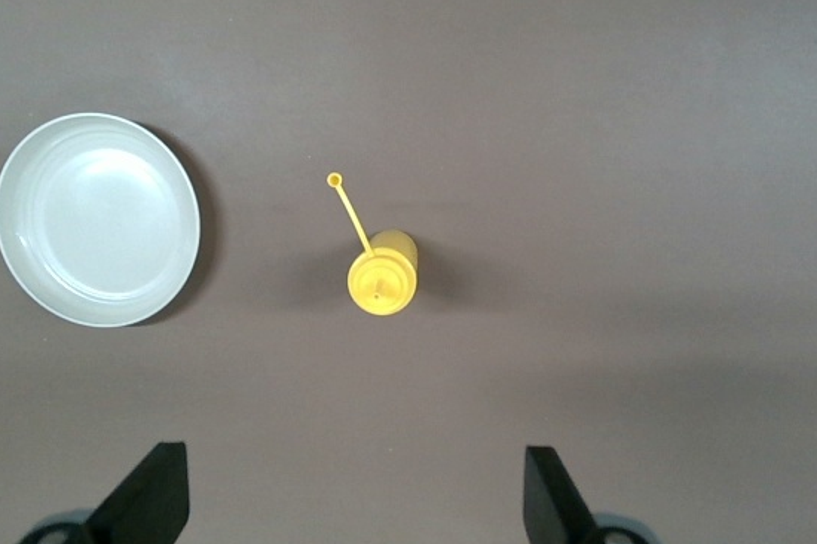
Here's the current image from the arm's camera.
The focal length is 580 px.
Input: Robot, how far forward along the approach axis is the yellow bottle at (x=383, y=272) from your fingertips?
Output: 0.224m
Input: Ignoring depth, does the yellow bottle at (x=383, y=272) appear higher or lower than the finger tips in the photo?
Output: higher
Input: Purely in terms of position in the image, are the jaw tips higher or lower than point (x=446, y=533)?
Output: higher
